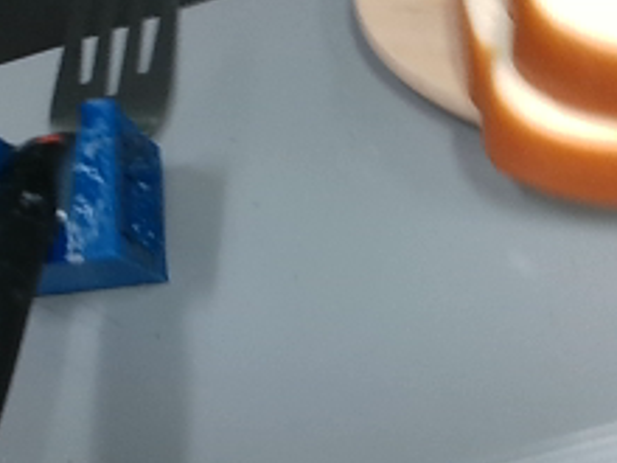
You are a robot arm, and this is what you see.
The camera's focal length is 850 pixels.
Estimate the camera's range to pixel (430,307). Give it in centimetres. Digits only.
22.3
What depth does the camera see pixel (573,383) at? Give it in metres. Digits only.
0.207
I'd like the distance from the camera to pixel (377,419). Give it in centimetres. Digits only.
21.1
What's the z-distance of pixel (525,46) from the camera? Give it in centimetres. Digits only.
19.9
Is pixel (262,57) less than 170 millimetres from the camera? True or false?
false
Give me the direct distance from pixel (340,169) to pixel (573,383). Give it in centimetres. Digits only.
8.7
